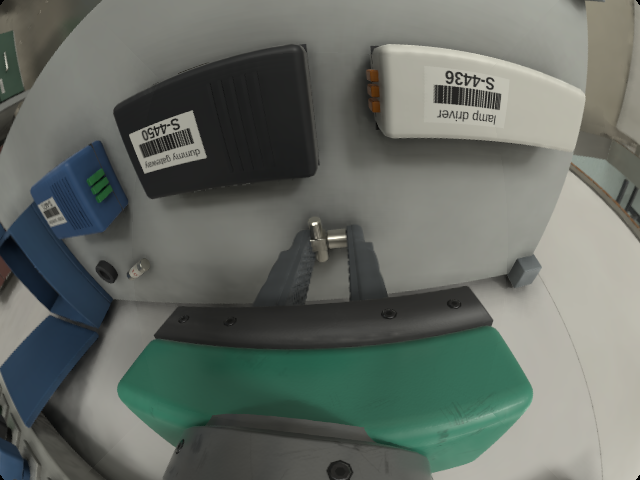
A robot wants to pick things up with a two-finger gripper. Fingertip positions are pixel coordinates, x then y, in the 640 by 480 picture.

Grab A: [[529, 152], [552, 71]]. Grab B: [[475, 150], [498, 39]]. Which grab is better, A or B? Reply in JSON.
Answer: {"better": "B", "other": "off_balance"}

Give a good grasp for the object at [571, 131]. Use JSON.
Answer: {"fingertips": [[480, 146], [488, 41]]}

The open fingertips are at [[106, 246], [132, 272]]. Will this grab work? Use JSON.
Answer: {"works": false, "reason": "finger_hits_object"}

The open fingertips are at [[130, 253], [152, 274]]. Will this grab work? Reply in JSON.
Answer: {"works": true}

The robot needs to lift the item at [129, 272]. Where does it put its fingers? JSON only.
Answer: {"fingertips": [[128, 257], [148, 275]]}

